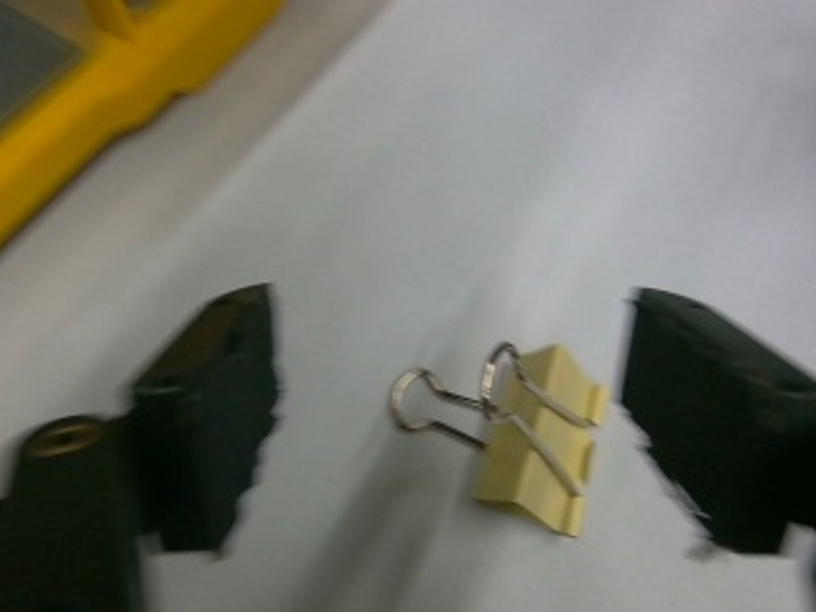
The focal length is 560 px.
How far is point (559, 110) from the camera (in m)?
0.202
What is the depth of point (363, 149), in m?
0.186
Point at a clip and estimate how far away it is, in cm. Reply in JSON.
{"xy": [536, 465], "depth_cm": 13.0}
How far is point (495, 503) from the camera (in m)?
0.134
